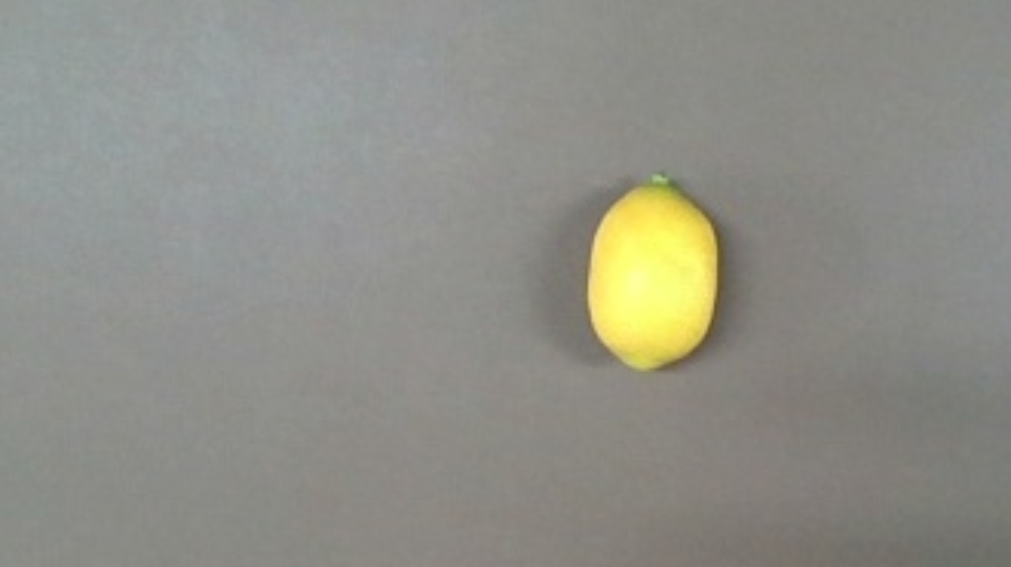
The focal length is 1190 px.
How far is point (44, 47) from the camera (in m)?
0.597
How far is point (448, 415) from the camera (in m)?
0.619
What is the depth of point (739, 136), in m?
0.599
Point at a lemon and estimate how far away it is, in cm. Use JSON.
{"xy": [654, 265], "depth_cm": 55.0}
